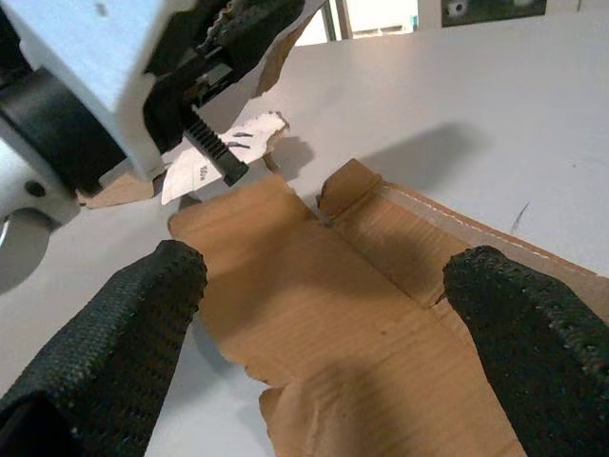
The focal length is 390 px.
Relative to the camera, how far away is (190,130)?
0.524 feet

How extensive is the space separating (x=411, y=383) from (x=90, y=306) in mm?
125

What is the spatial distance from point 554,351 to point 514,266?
2.3 centimetres

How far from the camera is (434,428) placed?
135 millimetres

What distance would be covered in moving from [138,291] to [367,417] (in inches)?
4.36

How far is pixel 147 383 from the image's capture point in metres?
0.070

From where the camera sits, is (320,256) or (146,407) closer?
(146,407)

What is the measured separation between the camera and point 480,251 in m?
0.094

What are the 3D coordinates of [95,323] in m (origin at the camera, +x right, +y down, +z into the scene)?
(-0.034, 0.016, 0.064)

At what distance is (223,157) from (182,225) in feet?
0.379

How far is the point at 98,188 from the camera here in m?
0.149

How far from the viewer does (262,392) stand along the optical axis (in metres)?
0.168

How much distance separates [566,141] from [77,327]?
0.299 metres

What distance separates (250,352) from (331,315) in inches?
1.66

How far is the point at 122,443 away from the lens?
62 mm

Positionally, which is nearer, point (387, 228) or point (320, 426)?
point (320, 426)

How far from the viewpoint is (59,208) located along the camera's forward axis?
0.483ft

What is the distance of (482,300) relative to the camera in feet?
0.282

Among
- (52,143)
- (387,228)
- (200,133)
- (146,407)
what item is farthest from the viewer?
(387,228)

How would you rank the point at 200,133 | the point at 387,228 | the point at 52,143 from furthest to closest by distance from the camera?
the point at 387,228
the point at 200,133
the point at 52,143

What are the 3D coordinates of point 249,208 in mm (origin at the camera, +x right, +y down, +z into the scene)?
(-37, -12, 276)

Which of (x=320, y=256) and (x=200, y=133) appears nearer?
(x=200, y=133)

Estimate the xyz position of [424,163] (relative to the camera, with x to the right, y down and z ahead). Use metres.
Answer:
(0.092, -0.046, 0.283)
